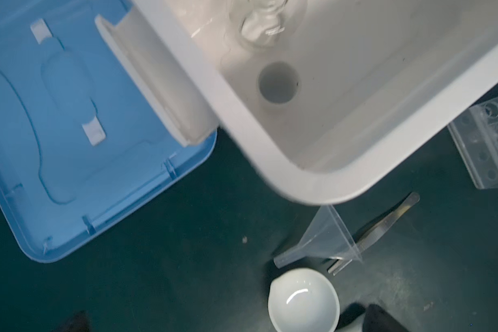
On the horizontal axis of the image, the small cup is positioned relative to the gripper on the right.
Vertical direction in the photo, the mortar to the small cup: up.
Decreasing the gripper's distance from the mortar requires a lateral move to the right.
